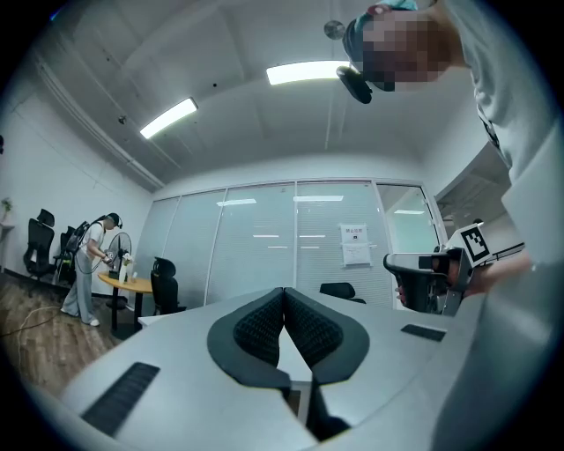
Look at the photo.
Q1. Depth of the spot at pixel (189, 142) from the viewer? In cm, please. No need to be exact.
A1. Looks like 264 centimeters.

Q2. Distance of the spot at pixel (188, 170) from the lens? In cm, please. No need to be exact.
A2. Its depth is about 278 centimeters.

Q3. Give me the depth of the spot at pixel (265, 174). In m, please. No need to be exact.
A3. Depth: 2.21 meters.

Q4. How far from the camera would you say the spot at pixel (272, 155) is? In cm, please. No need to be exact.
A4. It's roughly 238 centimeters from the lens.

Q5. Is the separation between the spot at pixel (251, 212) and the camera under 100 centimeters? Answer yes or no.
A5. no

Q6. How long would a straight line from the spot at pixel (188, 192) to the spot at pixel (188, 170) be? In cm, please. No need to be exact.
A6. Straight line: 83 centimeters.

